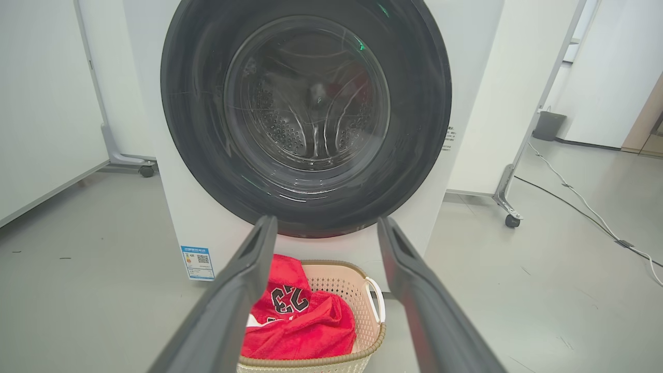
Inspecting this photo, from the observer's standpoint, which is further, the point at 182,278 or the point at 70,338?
the point at 182,278

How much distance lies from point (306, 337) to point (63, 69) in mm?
1247

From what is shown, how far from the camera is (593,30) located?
2.387 m

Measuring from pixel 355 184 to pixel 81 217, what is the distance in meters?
1.018

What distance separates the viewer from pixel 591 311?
72.7 centimetres

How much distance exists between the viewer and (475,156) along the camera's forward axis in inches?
44.32

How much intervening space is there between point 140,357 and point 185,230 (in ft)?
0.878

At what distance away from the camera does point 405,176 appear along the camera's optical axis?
469 millimetres

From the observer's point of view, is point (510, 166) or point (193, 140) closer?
point (193, 140)

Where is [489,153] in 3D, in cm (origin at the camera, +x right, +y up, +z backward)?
(70.3, 21.2, -111.7)

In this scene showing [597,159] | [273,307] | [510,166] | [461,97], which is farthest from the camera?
[597,159]

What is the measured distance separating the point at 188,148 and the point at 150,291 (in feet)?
1.416

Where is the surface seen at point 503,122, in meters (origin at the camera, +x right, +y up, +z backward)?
(0.721, 0.328, -1.041)

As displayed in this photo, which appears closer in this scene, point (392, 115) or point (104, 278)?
point (392, 115)

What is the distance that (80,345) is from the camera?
498 millimetres

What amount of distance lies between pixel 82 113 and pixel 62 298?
77.5cm

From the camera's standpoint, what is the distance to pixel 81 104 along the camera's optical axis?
94.8 cm

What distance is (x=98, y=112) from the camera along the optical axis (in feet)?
3.388

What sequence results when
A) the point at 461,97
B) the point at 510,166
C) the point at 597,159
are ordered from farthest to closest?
the point at 597,159, the point at 510,166, the point at 461,97

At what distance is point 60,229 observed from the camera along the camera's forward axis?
80.2 centimetres

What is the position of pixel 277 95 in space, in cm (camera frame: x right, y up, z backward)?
(-10.3, 19.9, -47.6)

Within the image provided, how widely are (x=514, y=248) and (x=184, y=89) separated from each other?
3.872 feet

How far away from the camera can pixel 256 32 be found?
405mm
